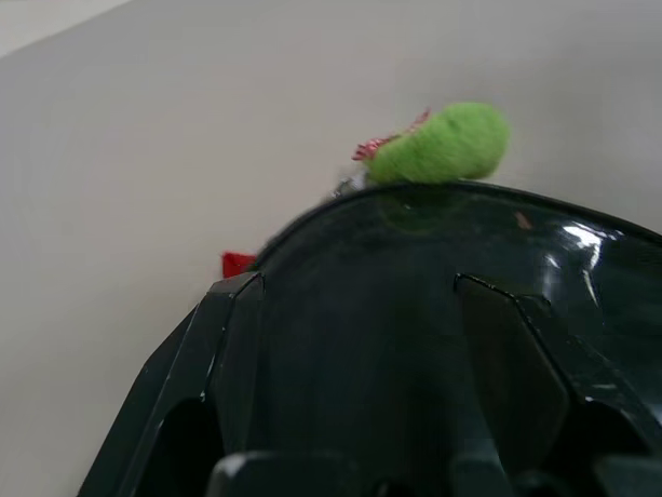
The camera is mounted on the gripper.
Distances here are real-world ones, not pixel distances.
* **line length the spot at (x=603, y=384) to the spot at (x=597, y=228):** 0.13 m
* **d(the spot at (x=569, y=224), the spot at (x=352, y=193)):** 0.09 m
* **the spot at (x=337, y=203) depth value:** 0.17 m
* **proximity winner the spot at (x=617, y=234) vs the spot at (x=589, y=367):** The spot at (x=589, y=367)
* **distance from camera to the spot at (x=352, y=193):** 0.18 m
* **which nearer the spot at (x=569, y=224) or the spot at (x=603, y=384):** The spot at (x=603, y=384)
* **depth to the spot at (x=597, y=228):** 0.17 m
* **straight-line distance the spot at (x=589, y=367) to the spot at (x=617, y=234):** 0.13 m
